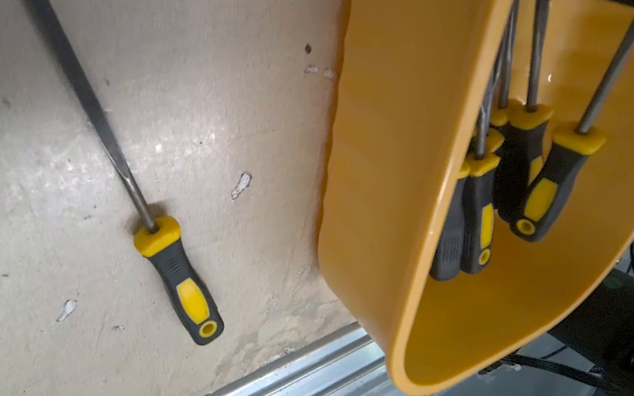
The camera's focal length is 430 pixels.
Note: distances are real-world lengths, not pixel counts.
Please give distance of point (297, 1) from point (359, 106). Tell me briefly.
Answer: The distance of point (297, 1) from point (359, 106) is about 0.038 metres.
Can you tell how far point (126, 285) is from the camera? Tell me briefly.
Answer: The z-distance from the camera to point (126, 285) is 0.149 metres.
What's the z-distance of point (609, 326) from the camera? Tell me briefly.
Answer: By my estimate, point (609, 326) is 0.314 metres from the camera.
